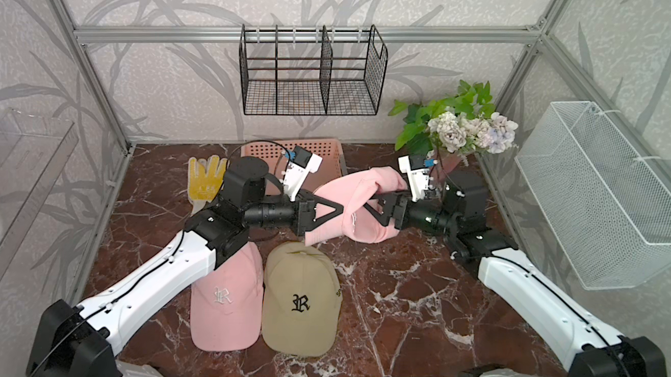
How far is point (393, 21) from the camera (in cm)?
96.4
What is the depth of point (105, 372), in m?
0.42
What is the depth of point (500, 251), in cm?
58.1
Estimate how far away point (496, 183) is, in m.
1.19
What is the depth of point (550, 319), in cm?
47.2
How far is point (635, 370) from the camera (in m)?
0.44
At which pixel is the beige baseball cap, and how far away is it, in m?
(302, 300), 0.831 m
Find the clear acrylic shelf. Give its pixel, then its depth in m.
(20, 163), 0.758 m
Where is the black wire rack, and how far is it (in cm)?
(282, 72), 106.7 cm
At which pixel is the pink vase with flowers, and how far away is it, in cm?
(458, 128), 85.2 cm
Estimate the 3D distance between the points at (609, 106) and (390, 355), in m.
0.69
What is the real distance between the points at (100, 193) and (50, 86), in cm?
35.8
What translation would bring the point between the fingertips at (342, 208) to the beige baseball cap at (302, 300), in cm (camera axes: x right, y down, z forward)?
-6.8, 21.6, 14.4
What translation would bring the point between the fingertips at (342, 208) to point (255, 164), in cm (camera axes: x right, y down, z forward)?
-15.2, -7.9, -9.3
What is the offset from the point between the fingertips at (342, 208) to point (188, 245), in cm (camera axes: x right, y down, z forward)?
-24.3, 4.0, -15.2
